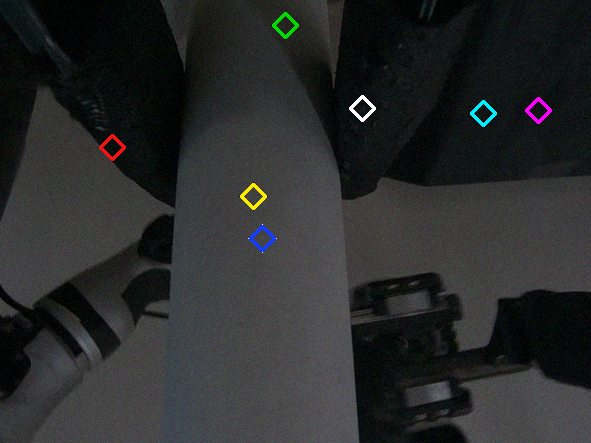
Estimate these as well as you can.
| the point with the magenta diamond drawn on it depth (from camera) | 45 cm |
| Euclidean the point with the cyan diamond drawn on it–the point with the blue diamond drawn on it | 47 cm |
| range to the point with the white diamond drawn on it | 6 cm |
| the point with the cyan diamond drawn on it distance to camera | 45 cm |
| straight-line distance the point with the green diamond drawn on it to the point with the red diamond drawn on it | 4 cm |
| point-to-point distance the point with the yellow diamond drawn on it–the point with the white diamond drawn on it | 2 cm |
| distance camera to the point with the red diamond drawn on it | 7 cm |
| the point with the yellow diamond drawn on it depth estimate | 6 cm |
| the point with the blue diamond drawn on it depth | 6 cm |
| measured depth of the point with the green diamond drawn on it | 8 cm |
